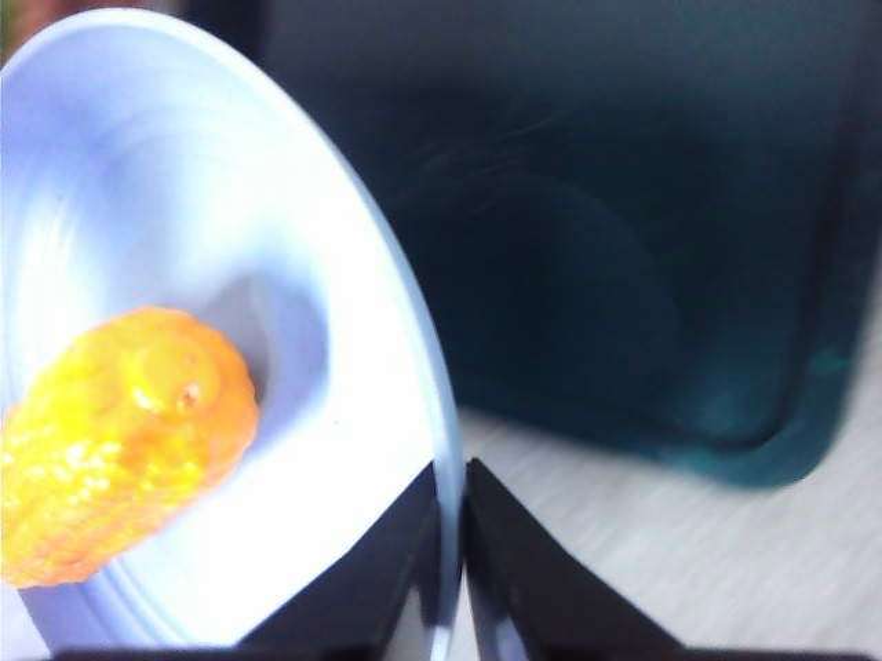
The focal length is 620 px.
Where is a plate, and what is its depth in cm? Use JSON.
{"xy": [316, 276], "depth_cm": 14.7}
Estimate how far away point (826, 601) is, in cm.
16.3
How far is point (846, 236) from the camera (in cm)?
15.4
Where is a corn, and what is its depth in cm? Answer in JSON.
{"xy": [119, 442], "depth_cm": 13.1}
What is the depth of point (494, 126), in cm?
20.2
